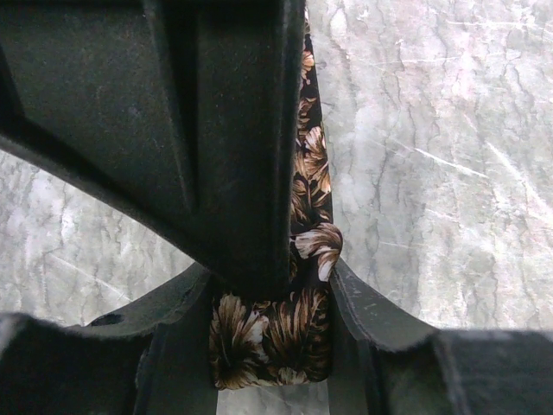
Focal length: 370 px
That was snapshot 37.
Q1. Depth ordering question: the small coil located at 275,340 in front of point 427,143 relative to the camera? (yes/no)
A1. yes

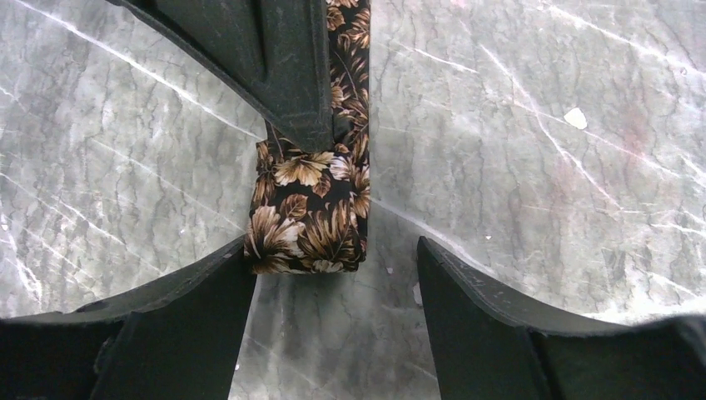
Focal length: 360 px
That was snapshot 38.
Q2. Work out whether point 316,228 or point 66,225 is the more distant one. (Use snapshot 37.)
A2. point 66,225

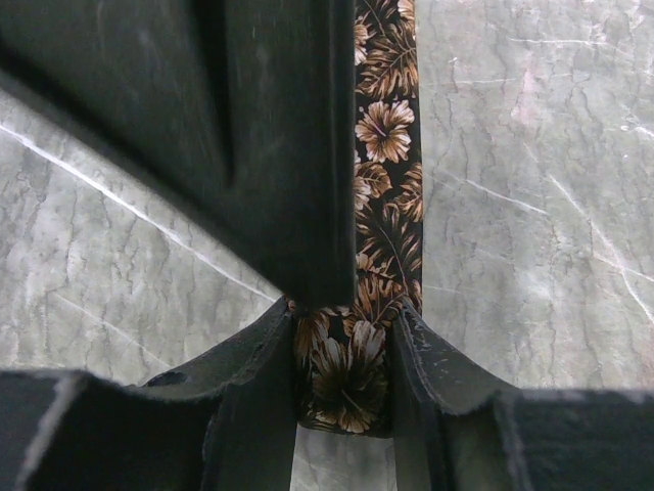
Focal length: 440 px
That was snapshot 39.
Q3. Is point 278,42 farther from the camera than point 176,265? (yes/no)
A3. no

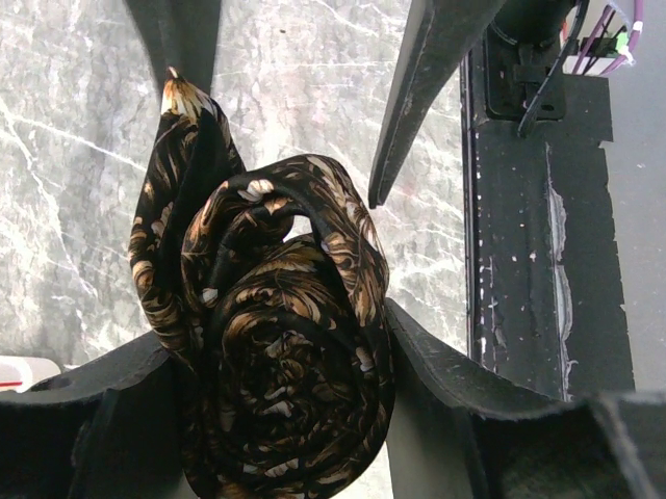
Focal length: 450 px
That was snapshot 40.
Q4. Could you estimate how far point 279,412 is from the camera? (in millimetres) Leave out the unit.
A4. 99

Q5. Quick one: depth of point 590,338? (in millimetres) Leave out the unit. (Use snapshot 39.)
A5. 146

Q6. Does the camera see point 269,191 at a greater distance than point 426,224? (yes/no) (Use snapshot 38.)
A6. no

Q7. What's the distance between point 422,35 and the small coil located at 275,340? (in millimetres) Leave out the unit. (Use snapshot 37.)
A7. 149

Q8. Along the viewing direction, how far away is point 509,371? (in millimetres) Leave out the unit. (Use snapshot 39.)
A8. 148

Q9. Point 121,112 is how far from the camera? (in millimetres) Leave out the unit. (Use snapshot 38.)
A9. 177

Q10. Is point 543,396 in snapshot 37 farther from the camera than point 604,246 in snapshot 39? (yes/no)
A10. no

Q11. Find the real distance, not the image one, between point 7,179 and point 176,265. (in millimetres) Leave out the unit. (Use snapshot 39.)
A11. 84

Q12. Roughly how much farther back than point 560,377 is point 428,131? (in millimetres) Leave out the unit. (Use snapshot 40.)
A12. 58

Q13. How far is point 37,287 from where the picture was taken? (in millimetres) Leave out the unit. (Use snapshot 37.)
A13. 162

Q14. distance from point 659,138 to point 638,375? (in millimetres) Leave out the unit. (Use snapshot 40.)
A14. 212

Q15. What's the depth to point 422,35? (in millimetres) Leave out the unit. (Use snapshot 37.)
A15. 169

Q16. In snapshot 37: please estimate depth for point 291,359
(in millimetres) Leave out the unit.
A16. 106

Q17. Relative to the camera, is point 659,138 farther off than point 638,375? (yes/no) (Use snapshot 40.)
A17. yes

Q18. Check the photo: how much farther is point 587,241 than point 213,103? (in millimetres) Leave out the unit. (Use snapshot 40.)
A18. 269

